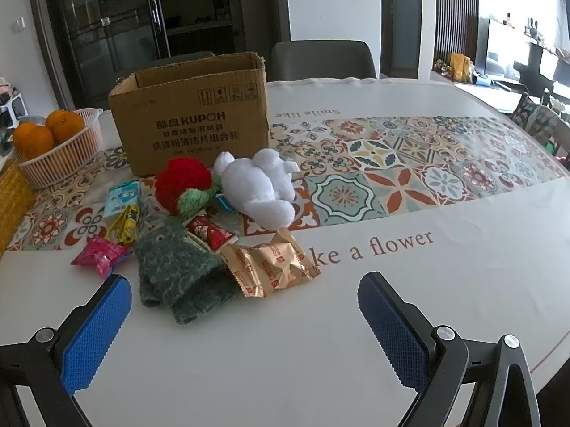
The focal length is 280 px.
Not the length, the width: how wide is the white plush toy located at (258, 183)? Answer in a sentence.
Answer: The true width of the white plush toy located at (258, 183) is 9.1 cm.
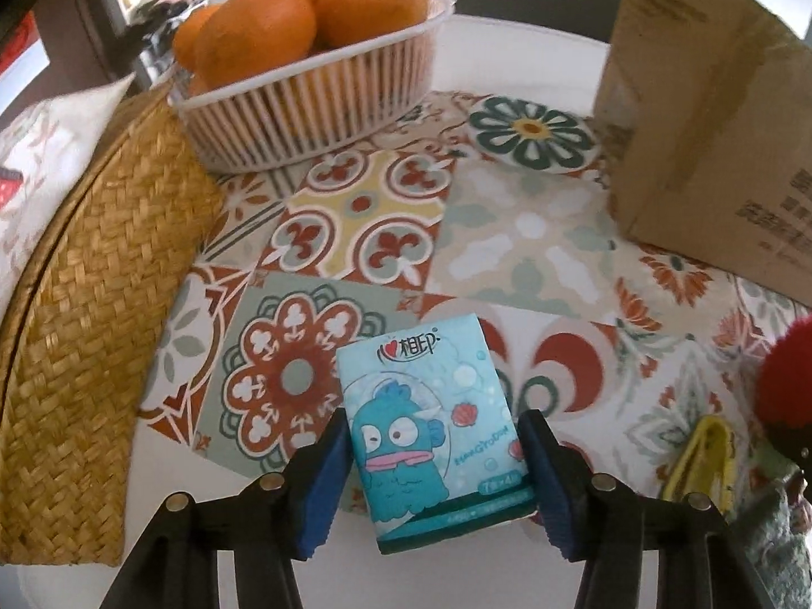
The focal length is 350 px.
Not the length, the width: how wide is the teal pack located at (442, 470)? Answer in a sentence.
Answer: The true width of the teal pack located at (442, 470) is 4.9 cm.
